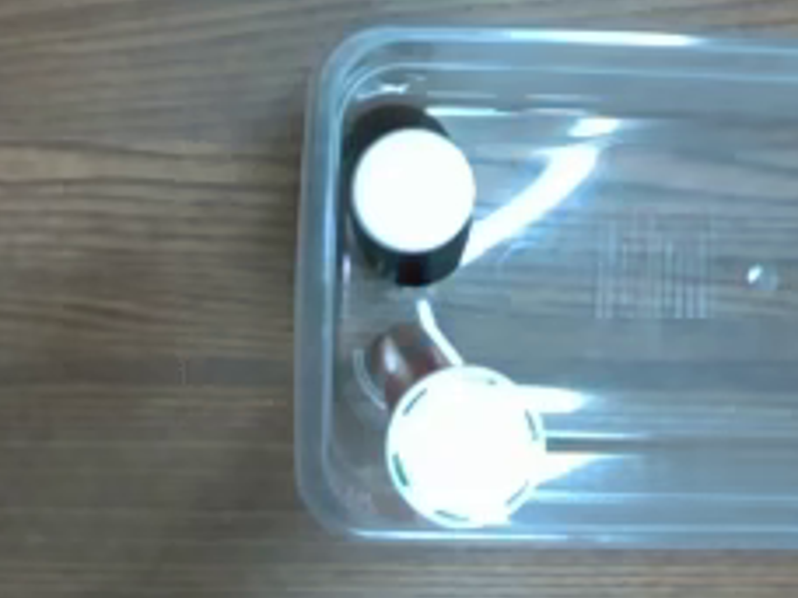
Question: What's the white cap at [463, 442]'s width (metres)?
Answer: 0.034 m

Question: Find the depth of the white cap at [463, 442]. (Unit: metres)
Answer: 0.242 m

